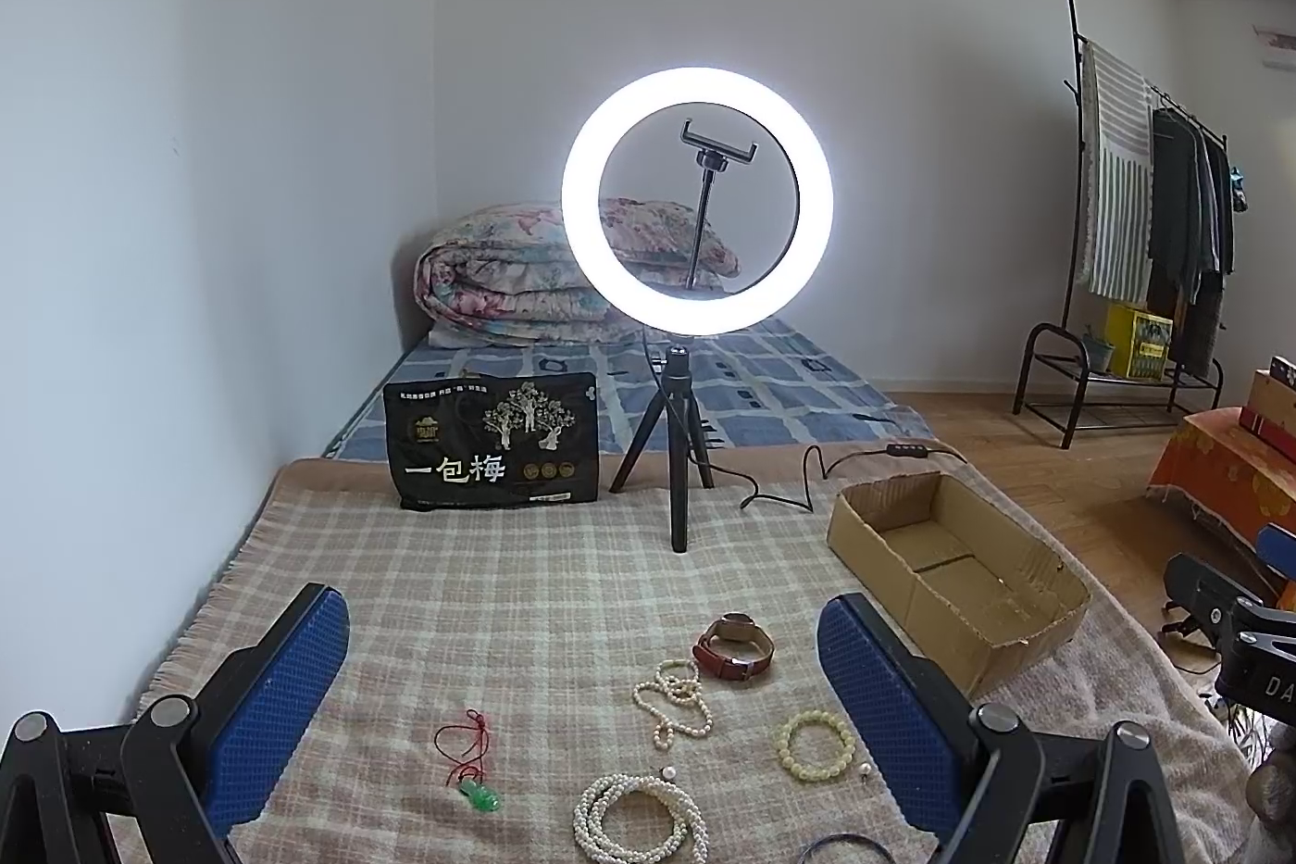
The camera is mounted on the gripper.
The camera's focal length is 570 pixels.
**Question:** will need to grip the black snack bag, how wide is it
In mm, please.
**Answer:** 145mm

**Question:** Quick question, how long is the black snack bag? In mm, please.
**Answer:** 233mm

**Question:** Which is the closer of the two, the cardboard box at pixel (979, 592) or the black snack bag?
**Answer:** the cardboard box

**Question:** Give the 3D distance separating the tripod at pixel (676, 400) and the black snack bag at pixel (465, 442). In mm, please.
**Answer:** 230mm

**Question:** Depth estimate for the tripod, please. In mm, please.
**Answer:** 575mm

